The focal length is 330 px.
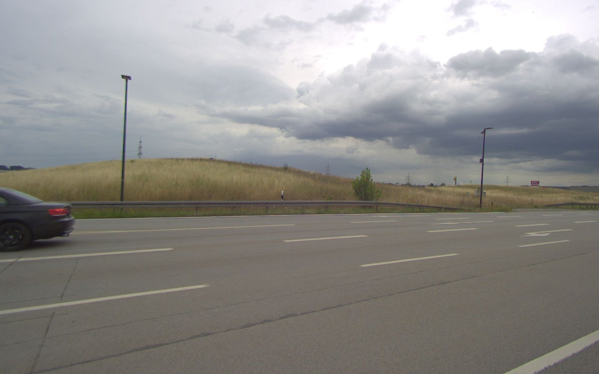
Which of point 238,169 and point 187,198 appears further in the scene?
point 238,169

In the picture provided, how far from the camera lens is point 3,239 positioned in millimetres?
7129

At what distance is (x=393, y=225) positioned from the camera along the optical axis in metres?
13.0

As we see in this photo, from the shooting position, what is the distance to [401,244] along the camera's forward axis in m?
8.75

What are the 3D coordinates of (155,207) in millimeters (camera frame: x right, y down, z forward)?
(-8568, 1164, 19612)

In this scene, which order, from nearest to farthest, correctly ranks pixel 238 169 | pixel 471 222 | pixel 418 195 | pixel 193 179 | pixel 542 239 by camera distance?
pixel 542 239 → pixel 471 222 → pixel 193 179 → pixel 418 195 → pixel 238 169

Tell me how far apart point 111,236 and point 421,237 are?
8826mm

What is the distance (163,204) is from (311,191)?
12877 millimetres

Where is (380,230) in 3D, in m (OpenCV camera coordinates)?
(2.81, 1.45, 11.29)

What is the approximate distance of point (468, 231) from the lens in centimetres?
1175

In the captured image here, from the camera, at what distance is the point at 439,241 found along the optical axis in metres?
9.29

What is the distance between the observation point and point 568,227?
1382 cm

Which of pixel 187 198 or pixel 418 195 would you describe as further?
pixel 418 195

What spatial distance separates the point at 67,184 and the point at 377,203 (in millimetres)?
20423

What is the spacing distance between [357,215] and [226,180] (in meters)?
11.5

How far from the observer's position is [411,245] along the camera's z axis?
28.3ft

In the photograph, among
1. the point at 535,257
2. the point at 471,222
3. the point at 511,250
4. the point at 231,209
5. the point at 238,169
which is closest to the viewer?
the point at 535,257

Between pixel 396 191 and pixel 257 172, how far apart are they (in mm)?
14084

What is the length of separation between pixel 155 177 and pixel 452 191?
35955 millimetres

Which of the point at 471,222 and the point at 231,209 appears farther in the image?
the point at 231,209

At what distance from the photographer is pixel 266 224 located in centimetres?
1246

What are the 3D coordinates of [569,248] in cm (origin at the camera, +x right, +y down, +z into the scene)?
(724, 158, 871)

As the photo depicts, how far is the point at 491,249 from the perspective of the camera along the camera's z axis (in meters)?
8.14
